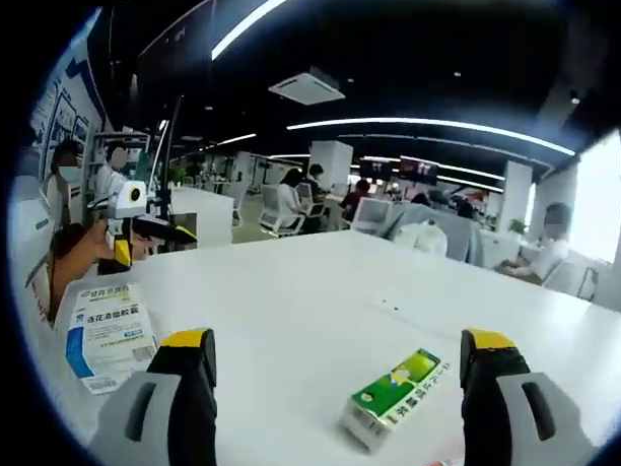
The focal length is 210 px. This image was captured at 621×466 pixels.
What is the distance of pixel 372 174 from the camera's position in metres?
3.390

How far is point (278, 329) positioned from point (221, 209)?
189.7cm

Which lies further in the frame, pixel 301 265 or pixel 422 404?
pixel 301 265

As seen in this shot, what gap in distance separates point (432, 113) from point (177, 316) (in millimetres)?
4229

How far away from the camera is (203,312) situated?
1.014ft

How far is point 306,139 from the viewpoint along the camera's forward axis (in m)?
5.088

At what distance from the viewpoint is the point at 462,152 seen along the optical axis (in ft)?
13.296

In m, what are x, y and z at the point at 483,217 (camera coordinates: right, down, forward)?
(4.262, -0.413, 4.091)

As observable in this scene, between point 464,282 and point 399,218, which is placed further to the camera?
point 399,218

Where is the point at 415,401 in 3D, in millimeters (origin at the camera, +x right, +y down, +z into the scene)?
(85, 146, 126)

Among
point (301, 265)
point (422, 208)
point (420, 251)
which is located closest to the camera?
point (301, 265)

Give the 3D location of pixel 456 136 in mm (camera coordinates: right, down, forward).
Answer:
(3206, -2234, 3695)

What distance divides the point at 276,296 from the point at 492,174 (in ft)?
19.640

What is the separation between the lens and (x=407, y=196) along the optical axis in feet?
10.089

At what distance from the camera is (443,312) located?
0.367 m

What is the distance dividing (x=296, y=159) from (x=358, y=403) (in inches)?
211.76

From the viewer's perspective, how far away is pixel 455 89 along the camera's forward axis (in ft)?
6.739

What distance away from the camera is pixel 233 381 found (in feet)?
0.628

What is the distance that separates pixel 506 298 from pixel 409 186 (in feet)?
9.628

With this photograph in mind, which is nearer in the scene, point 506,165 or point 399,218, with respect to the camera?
point 399,218

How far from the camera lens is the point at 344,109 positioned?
3716 mm

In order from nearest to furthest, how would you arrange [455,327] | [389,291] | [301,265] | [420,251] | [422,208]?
[455,327]
[389,291]
[301,265]
[420,251]
[422,208]

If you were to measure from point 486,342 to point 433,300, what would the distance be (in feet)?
1.393
